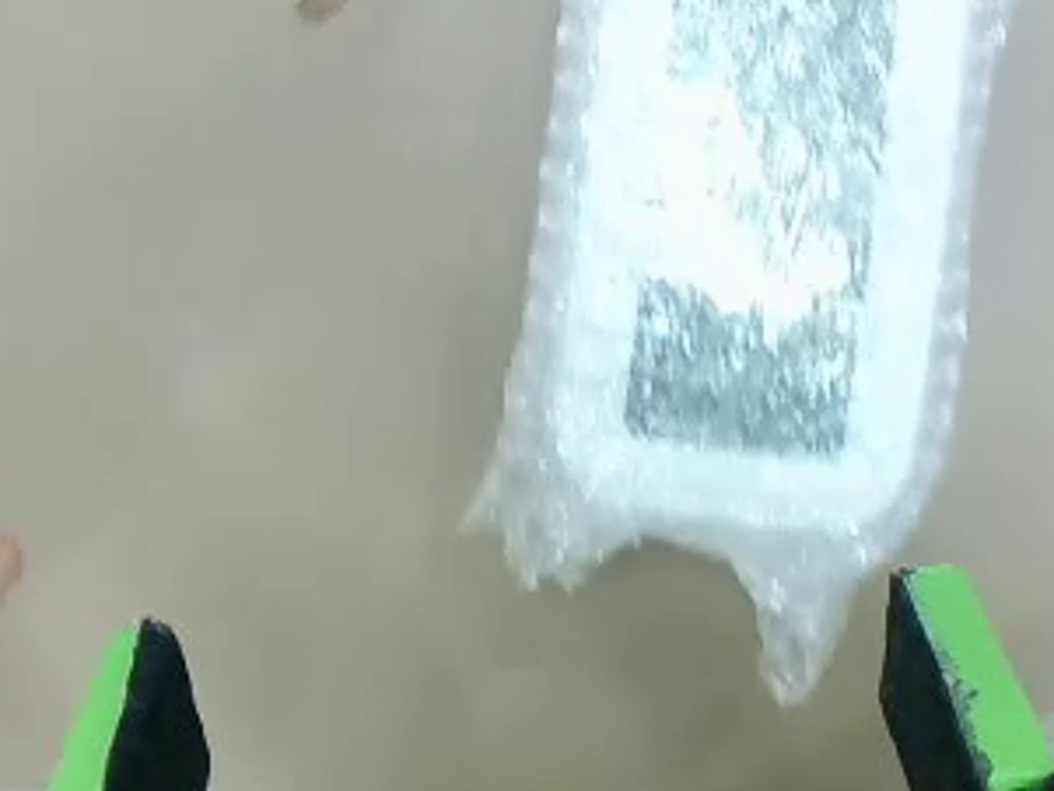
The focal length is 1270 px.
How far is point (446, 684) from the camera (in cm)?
28.5
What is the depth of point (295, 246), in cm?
28.1
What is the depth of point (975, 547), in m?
0.273
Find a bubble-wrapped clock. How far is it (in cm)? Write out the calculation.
Location: (775, 173)
Edges: (544, 147), (972, 221)
Span in pixels = √((972 − 544)² + (221 − 147)²) = 434 px
Physical span ≈ 8.0 cm
Depth = focal length × physical span ÷ span in pixels = 1270 × 8.0 ÷ 434 = 23.4 cm
